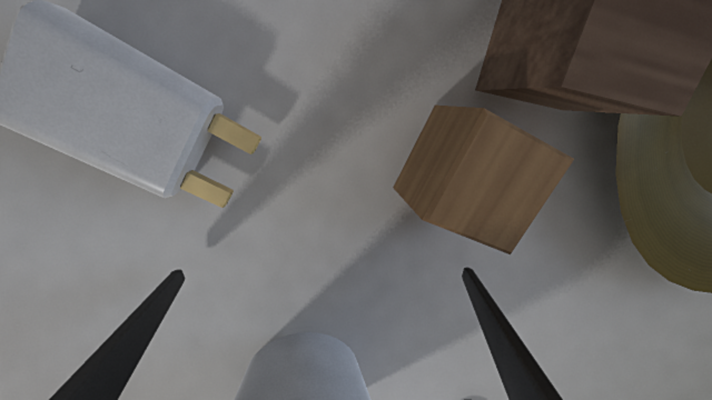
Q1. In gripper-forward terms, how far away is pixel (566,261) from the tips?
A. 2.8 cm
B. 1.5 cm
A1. A

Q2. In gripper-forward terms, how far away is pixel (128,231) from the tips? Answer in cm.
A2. 0.9 cm

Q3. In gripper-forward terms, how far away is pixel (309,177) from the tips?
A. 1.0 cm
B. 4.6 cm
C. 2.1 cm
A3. C

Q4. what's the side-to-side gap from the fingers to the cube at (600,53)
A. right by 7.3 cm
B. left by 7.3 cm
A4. A

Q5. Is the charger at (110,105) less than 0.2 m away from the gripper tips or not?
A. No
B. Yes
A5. B

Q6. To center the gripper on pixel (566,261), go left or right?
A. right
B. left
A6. A

